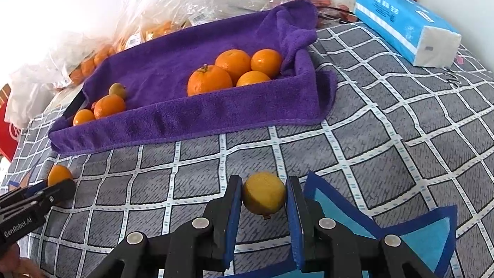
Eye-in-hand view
To stop the blue tissue pack from being pushed sideways into the small yellow round fruit at (x=264, y=189), which side of the blue tissue pack should a stopper go on, right or left, as the camera sees it?
Answer: Left
Would shoving the smaller yellow fruit at (x=117, y=89) rightward bring it closer to the middle of the picture?
Answer: Yes
After turning the image 90 degrees counterclockwise, is the small yellow round fruit at (x=264, y=189) below or above the blue tissue pack?
Answer: Below
If the robot kept only the right half of the image, would the smaller yellow fruit at (x=117, y=89) still be visible?
Answer: No
